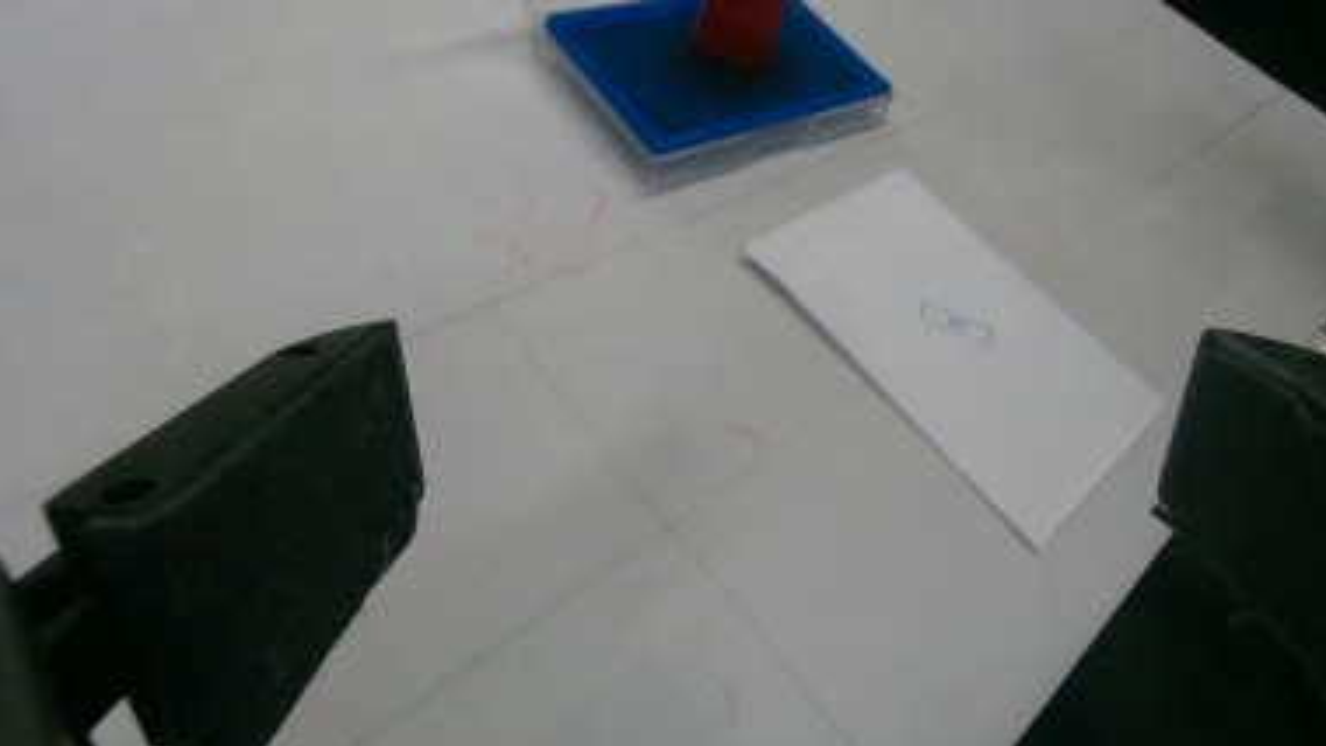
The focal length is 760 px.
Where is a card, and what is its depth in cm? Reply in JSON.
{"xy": [949, 344], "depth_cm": 28.7}
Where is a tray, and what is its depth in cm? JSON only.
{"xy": [697, 89], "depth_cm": 30.5}
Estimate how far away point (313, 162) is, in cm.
25.0
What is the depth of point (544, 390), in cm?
22.8
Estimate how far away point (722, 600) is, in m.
0.208
